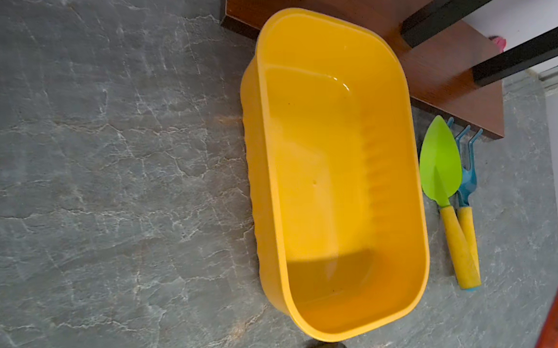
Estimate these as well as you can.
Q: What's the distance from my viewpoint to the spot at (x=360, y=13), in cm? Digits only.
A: 37.4
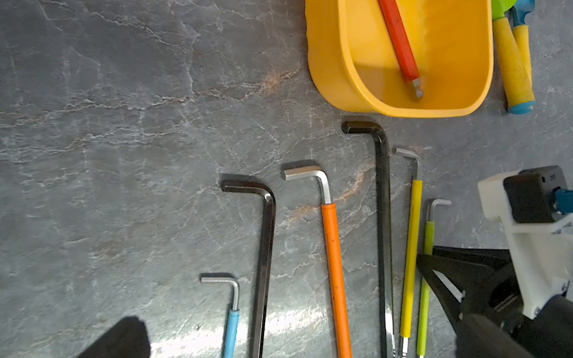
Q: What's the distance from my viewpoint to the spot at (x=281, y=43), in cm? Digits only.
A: 24.9
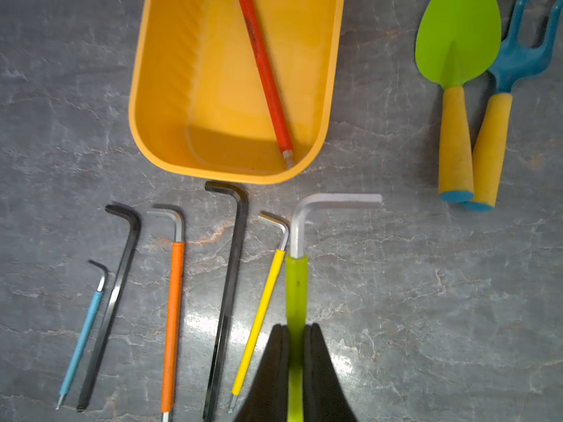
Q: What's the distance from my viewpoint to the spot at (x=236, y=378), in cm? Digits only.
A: 23.8
